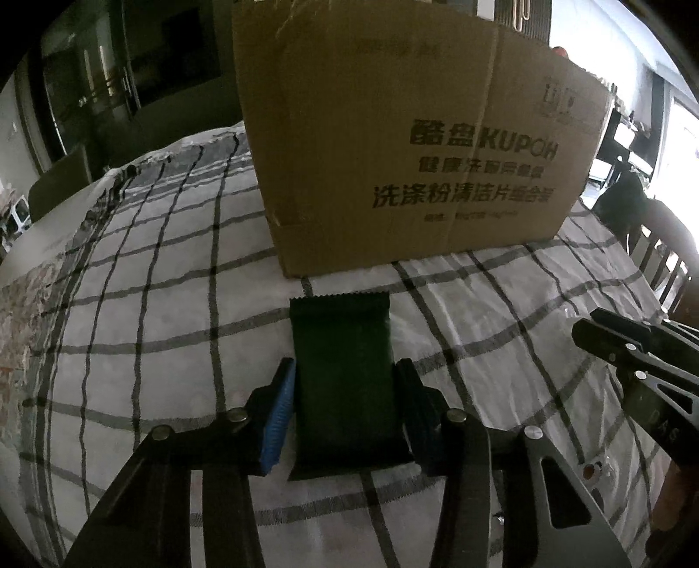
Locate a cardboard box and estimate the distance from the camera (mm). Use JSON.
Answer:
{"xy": [405, 144], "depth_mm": 101}

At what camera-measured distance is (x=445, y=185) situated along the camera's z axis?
12.3cm

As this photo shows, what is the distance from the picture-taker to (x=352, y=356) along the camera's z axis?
0.390 ft

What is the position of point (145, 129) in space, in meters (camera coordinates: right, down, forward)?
(-0.456, -0.380, 0.390)

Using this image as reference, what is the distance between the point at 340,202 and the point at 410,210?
3.9 cm

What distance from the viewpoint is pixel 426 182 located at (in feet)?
0.39

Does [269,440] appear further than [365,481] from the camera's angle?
No

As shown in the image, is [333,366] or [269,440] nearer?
[269,440]

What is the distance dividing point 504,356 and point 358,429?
0.296ft

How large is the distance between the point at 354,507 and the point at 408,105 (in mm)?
167

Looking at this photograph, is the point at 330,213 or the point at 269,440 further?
the point at 330,213

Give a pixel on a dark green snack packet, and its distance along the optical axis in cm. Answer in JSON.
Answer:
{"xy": [343, 375], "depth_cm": 11.4}

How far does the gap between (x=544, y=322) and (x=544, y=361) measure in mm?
30

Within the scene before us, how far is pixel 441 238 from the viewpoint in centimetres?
15.7

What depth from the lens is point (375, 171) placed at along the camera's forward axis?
0.11m

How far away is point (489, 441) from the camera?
2.40 inches

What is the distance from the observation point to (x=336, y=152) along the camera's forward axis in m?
0.10

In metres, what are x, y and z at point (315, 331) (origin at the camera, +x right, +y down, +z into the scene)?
(-0.015, 0.017, 0.127)

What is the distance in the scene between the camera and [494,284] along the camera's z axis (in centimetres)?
15.8
